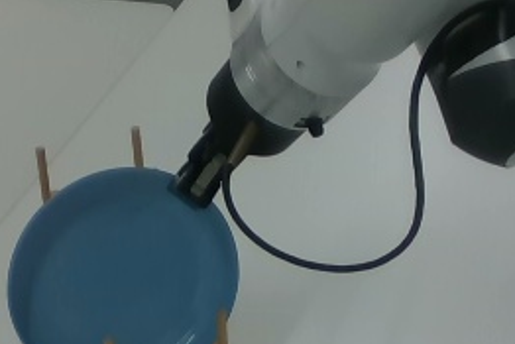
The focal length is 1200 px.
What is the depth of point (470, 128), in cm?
73.9
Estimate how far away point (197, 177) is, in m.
0.865
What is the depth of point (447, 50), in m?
0.739
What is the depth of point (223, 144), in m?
0.849
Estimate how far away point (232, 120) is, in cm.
82.7
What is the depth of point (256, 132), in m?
0.824
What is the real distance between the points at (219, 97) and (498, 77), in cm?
19.8
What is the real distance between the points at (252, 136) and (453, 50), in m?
0.154
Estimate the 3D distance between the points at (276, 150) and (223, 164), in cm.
4.1
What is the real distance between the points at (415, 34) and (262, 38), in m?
0.100
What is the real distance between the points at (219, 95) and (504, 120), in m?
0.202
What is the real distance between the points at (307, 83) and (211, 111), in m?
0.105
